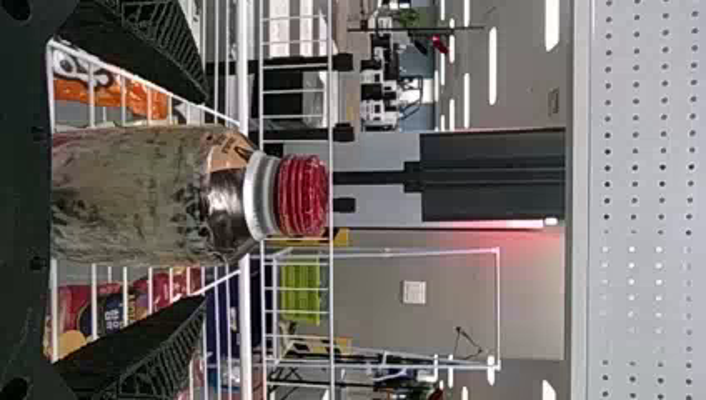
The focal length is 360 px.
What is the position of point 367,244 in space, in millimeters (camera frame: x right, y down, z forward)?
(80, 262, 2075)

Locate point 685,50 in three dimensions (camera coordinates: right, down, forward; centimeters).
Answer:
(31.5, -14.0, 33.9)

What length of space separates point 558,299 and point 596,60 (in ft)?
6.279

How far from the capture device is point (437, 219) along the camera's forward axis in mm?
1358

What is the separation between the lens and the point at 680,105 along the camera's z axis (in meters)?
0.341

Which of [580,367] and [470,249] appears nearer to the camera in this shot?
[580,367]

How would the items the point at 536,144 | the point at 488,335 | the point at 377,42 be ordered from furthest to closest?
the point at 377,42 → the point at 488,335 → the point at 536,144

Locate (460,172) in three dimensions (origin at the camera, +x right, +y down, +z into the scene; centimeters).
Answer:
(36.8, -8.9, 123.8)

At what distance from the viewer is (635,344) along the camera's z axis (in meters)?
0.351

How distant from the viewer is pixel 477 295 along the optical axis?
76.38 inches

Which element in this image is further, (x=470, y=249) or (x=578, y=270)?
(x=470, y=249)

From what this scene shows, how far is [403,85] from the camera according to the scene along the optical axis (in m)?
8.944

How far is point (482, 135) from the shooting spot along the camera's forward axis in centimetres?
138.0

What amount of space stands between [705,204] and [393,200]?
1.676 meters

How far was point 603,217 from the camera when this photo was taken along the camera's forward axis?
35.4cm

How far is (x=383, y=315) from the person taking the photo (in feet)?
6.640

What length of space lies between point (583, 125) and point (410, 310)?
1.791m

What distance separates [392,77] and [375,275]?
775.4cm

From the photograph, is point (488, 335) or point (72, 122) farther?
point (488, 335)

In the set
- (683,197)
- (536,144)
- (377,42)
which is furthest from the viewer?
(377,42)

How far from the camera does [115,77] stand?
0.376m

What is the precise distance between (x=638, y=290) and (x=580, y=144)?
155mm

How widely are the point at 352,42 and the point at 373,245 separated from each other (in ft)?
19.290
